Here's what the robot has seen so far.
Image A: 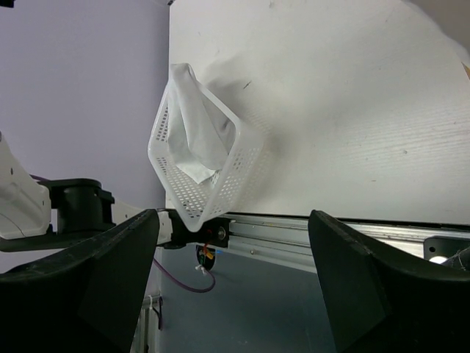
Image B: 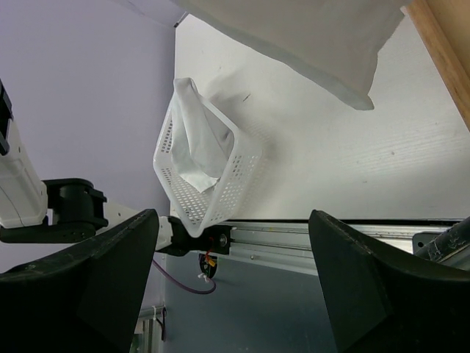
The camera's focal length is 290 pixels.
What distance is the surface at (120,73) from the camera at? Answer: 97.6 centimeters
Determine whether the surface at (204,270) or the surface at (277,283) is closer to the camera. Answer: The surface at (277,283)
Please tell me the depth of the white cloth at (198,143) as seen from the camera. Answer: 62.4 centimeters
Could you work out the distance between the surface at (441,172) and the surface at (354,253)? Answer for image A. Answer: 34.7 centimeters
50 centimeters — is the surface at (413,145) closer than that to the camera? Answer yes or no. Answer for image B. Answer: Yes
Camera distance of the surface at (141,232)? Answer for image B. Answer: 12.4 centimeters
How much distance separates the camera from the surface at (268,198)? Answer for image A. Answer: 58.7 centimeters
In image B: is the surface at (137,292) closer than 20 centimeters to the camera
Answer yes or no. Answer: Yes
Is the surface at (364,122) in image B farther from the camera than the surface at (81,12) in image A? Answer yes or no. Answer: No
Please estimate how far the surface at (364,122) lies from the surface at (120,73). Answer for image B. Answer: 83.1 centimeters
